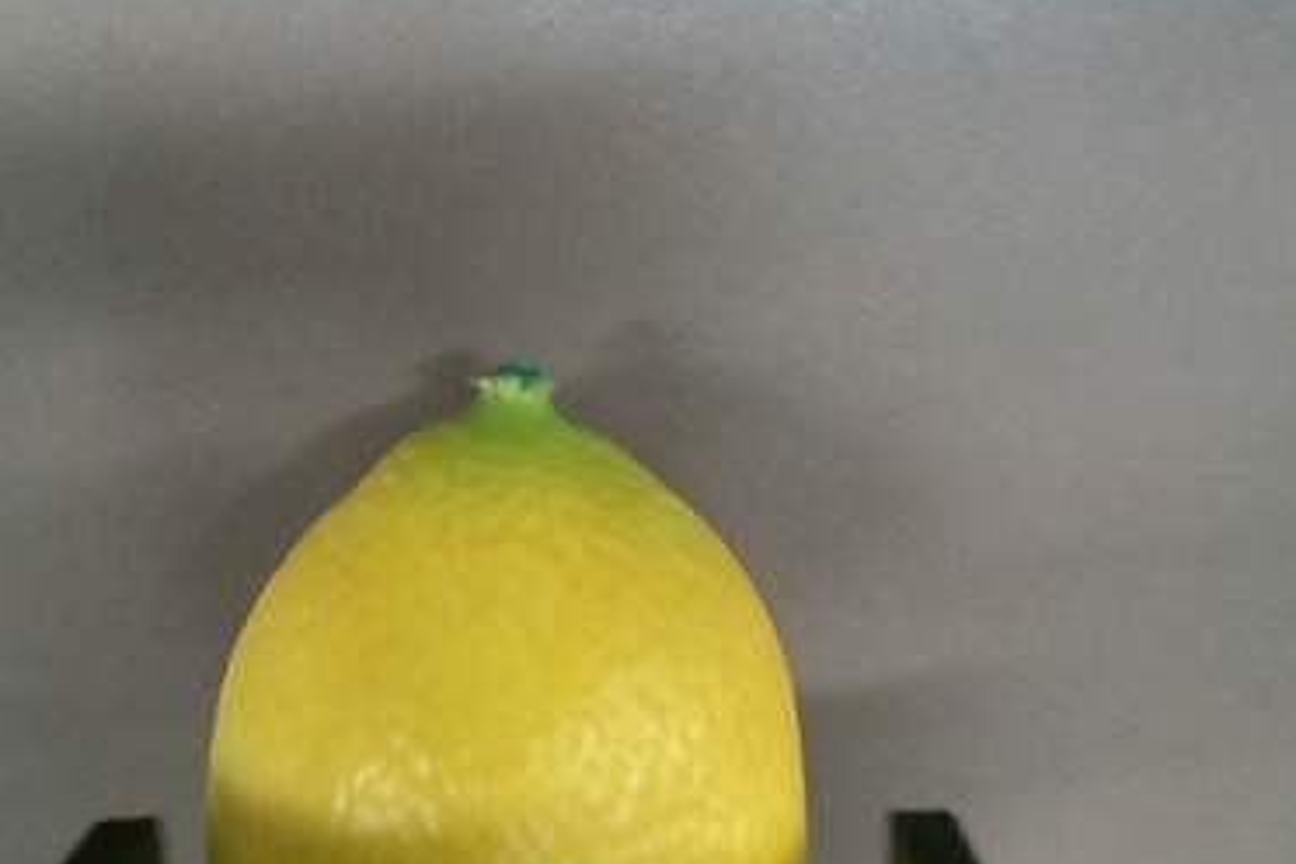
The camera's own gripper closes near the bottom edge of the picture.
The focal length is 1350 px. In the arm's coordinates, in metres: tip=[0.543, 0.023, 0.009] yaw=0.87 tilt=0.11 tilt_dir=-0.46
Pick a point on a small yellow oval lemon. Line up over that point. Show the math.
Small yellow oval lemon: at (513, 789)
Spot straight below the gripper: (529, 844)
Gap right in the image ~ 0.000 m
Gap up in the image ~ 0.028 m
Image right, in the arm's axes = (cos(yaw), sin(yaw)) = (cos(0.87), sin(0.87)) = (0.645, 0.764)
Image up, in the arm's axes = (-sin(yaw), cos(yaw)) = (-0.764, 0.645)
Move = gap right * image right + gap up * image up = 0.000 * (0.645, 0.764) + 0.028 * (-0.764, 0.645) = (-0.021, 0.018) m
Target = tip + move = (0.543, 0.023) + (-0.021, 0.018) = (0.522, 0.041) m
Distance to move = sqrt((-0.021)**2 + 0.018**2) = 0.028 m
Lined up before moving (within 0.02 m)? 0.028 >= 0.02, so no
